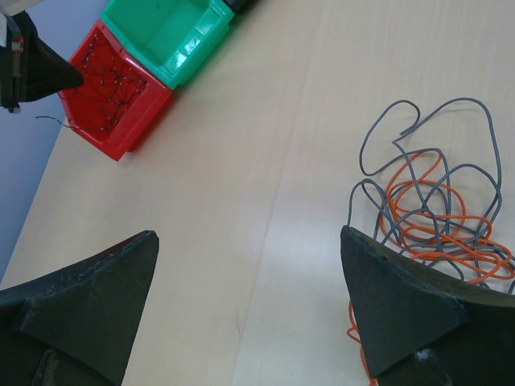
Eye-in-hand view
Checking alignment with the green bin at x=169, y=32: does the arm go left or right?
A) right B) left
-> B
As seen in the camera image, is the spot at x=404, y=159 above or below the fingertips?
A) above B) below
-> A
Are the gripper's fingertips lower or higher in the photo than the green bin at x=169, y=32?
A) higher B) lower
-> B
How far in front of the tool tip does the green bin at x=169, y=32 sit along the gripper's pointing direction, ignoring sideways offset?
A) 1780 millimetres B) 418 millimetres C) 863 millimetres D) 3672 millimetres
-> B
